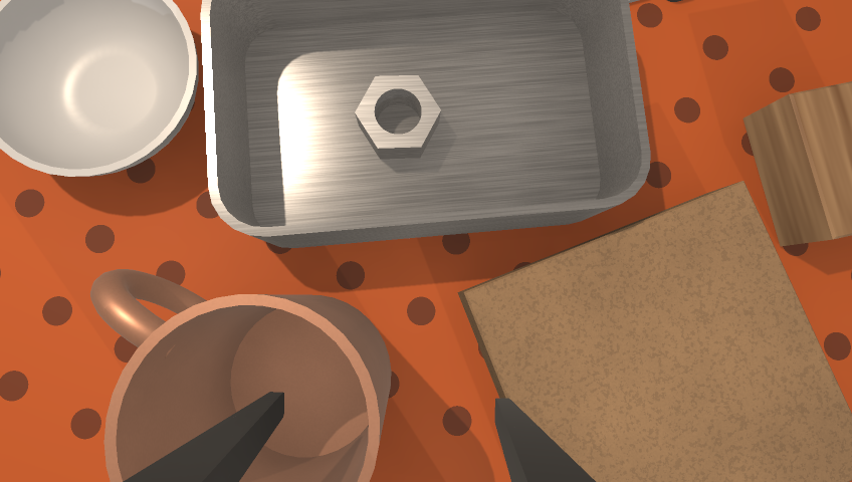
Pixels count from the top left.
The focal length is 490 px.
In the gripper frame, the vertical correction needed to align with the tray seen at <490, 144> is 9.4 centimetres up.
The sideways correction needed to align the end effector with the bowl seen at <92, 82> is 14.1 centimetres left.
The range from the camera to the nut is 21.9 centimetres.
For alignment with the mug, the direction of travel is left.
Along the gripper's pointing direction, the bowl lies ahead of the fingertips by 7.2 centimetres.
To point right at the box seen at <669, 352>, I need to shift 10.9 centimetres right and 0.6 centimetres up.
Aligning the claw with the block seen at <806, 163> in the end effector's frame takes 17.0 centimetres right and 8.3 centimetres up.
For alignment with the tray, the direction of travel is right.
